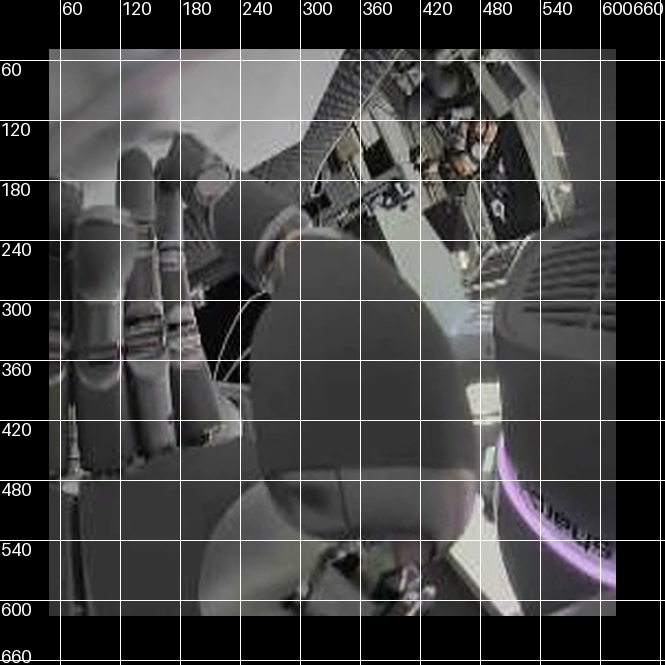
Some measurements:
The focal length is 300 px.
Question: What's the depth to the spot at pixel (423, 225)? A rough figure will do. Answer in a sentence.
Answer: In this image, the depth of the spot at pixel (423, 225) is roughly 3.5 m.

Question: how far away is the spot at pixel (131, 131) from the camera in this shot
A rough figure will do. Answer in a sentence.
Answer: Along the camera's viewing axis, the spot at pixel (131, 131) is 0.1 m out.

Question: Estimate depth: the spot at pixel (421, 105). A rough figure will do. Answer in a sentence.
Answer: Measured from the camera, the spot at pixel (421, 105) is 2.1 m away.

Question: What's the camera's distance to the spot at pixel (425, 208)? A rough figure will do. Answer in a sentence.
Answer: The distance from the camera to the spot at pixel (425, 208) comes out to 3.3 m.

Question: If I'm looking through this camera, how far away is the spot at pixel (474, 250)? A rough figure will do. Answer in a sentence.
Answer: From the lens, the spot at pixel (474, 250) is about 3.6 m away.

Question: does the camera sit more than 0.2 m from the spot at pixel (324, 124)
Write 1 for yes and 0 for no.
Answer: 1

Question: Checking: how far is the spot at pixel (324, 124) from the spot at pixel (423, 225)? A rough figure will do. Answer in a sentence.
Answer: The Euclidean distance from the spot at pixel (324, 124) to the spot at pixel (423, 225) measures 3.6 m.

